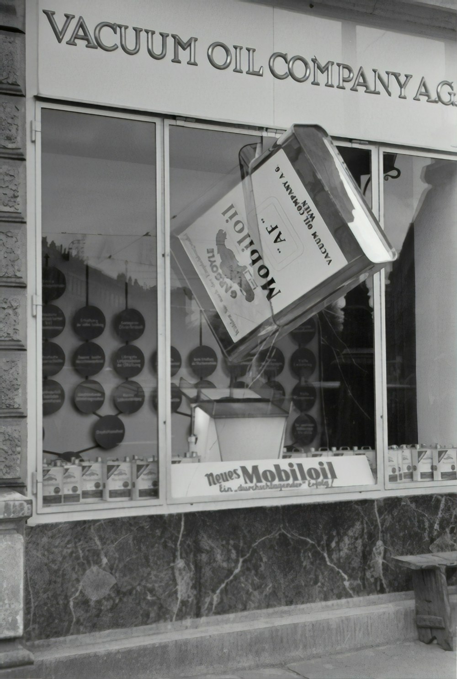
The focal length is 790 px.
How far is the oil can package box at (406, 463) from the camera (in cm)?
580.1
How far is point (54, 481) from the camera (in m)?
4.730
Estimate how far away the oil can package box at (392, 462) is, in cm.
572.3
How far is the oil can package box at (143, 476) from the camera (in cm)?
500.4
